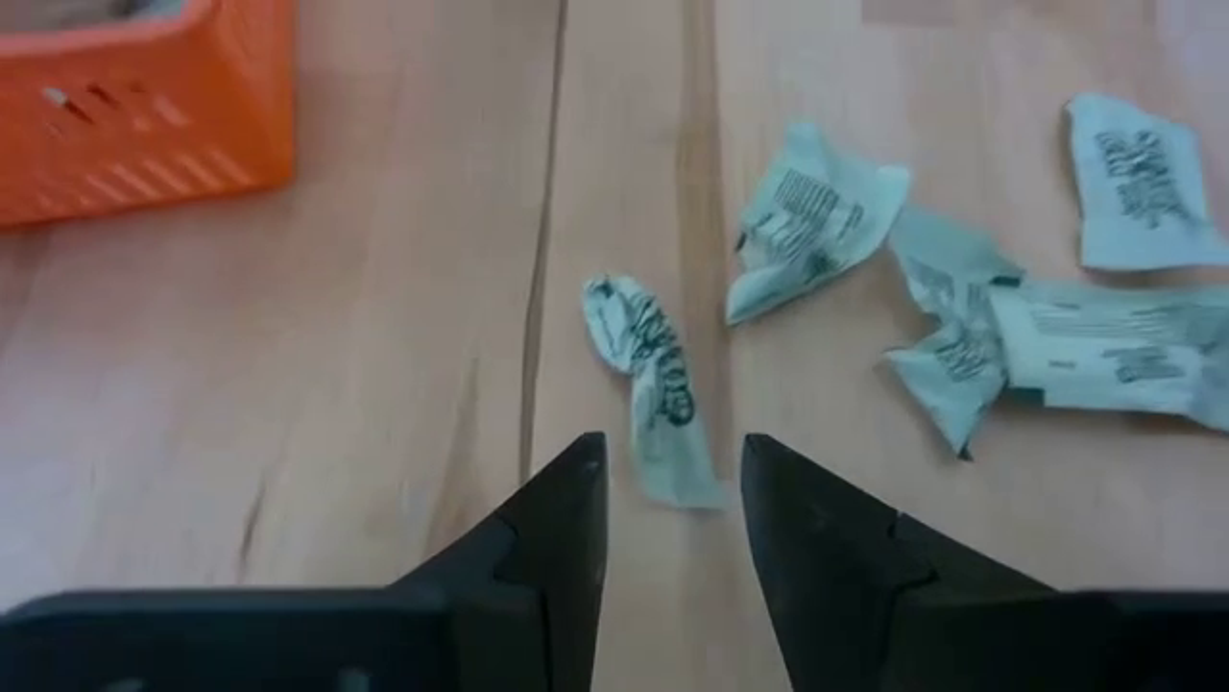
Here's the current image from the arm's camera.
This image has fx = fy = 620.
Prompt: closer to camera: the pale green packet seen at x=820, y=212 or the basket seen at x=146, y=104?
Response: The basket sits closer.

